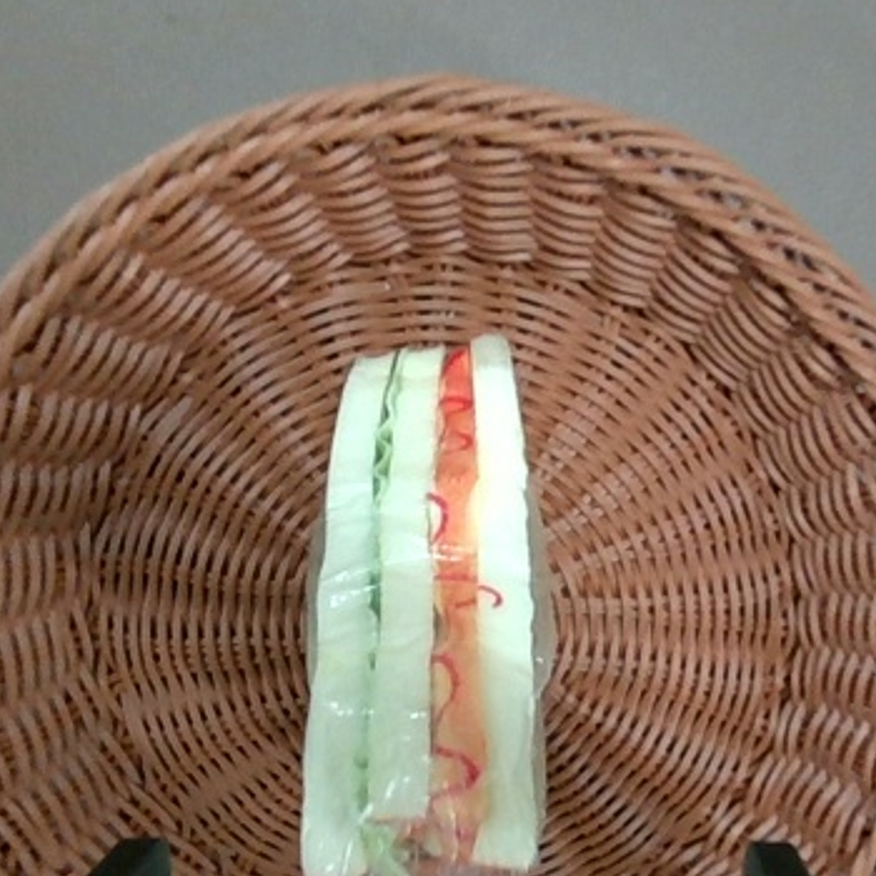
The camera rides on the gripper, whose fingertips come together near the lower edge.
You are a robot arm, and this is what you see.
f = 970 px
Does the extended centerline of the gripper come within 1 centimetre of the sandwich seen at (424, 649)? Yes or no? No.
What's the along-axis gap between the gripper tips and the basket seen at (56, 559)? (in centimeters) 13.1 centimetres.
Find the gripper displacement, left-right and up-down in the camera view, that aligns it with the basket seen at (56, 559). (in centimeters) Left: 13.0 centimetres and up: 2.7 centimetres.
What is the depth gap between the gripper fingertips and the sandwich seen at (424, 649), along the approach direction only? (in centimeters) 4.6 centimetres.
